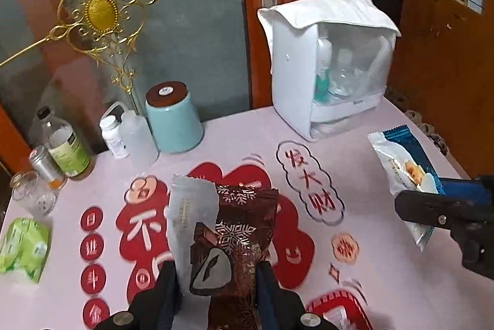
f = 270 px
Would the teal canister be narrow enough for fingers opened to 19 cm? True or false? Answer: True.
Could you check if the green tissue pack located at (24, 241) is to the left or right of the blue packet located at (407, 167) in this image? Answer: left
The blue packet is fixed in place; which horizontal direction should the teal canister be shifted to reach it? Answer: right
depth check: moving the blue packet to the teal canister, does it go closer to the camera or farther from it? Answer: farther
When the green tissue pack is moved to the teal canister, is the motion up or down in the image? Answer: up
